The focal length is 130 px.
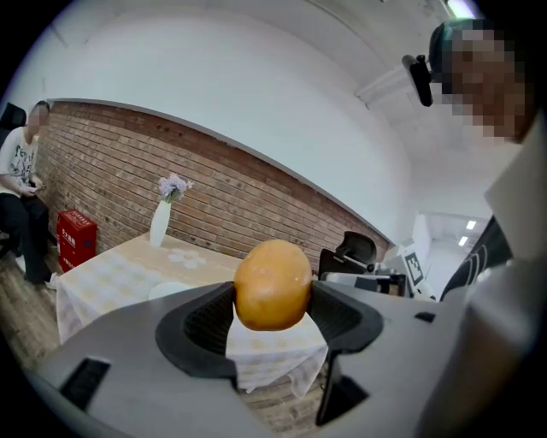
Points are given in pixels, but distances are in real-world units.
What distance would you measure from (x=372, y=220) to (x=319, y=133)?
111.8 centimetres

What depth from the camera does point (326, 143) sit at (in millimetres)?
943

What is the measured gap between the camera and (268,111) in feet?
2.47

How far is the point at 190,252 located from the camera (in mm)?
587

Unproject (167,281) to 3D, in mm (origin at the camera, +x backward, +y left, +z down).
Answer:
(-327, 349, 209)

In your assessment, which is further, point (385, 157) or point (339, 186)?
point (385, 157)

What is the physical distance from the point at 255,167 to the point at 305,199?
0.50 m

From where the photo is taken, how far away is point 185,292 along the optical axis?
0.238 ft

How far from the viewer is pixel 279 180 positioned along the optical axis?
0.99 m

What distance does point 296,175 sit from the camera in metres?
0.93

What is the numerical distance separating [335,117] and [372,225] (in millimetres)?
1237

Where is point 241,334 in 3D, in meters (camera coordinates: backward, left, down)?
(-0.269, 0.088, 0.311)

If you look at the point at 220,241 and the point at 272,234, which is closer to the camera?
the point at 220,241

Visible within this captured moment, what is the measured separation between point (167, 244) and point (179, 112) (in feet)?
2.61

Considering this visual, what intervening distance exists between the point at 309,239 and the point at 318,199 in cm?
37.0

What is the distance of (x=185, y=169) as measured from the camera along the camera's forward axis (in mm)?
744

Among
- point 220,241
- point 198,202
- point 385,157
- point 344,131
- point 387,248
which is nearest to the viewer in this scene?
point 198,202

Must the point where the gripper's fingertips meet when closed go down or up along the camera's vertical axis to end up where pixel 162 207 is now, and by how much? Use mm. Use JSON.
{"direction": "up", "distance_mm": 101}

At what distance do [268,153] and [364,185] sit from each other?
1051 millimetres

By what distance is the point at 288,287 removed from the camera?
0.315 ft

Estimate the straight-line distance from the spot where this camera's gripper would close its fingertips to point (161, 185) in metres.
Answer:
0.63

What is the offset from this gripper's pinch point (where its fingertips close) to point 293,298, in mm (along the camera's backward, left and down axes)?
(15, -8, 12)

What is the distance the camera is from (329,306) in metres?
0.08

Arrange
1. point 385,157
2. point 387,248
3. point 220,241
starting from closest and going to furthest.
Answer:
point 220,241 < point 385,157 < point 387,248

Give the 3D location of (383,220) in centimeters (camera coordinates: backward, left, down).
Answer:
(-139.3, -142.1, 2.7)

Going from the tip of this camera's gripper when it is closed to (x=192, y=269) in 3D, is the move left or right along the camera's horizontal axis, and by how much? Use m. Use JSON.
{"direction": "left", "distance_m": 0.346}

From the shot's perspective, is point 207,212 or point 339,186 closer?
point 207,212
